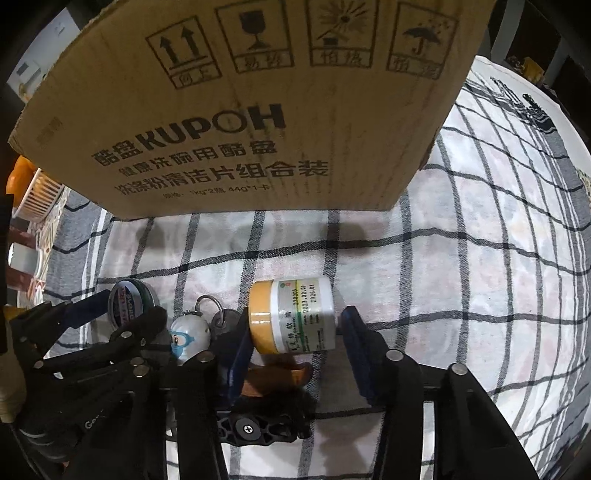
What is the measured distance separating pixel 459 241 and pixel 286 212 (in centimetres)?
12.7

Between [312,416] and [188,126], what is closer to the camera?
[188,126]

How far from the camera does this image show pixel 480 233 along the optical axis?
5.26 inches

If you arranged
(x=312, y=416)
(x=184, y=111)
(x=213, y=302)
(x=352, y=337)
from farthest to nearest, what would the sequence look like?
(x=213, y=302)
(x=312, y=416)
(x=352, y=337)
(x=184, y=111)

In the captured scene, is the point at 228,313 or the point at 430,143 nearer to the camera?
the point at 430,143

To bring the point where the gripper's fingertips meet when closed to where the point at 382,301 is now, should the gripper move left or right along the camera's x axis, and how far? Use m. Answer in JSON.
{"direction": "right", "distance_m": 0.050}

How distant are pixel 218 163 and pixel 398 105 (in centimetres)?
7.9

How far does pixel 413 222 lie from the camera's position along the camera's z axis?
141mm

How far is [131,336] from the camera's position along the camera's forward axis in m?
0.094

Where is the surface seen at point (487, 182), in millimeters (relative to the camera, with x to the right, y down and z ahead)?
(169, -65, 144)

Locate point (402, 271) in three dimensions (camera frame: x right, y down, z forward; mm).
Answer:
(66, 11, 134)

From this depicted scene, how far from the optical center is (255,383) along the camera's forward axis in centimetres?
11.5

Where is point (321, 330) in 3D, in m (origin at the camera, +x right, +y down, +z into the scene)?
(0.011, 0.035, 0.100)

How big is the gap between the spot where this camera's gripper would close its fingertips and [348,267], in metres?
0.042

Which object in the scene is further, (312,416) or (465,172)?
(465,172)

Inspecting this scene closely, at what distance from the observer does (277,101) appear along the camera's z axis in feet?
0.199

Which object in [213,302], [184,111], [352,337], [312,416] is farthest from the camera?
[213,302]

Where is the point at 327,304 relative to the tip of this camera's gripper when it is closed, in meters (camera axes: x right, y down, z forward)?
(0.012, -0.014, -0.028)

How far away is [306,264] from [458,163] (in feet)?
0.526

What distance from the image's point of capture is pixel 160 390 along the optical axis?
0.061m

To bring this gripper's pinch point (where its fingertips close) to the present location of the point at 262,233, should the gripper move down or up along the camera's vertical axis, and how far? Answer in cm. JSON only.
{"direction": "up", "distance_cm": 5.0}

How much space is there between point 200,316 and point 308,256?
0.269 feet

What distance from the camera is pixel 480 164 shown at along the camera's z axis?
150 millimetres

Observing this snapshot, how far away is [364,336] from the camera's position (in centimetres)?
9.1

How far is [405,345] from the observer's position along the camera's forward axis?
12.2 cm

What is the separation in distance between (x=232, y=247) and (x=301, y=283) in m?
0.064

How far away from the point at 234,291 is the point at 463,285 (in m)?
0.156
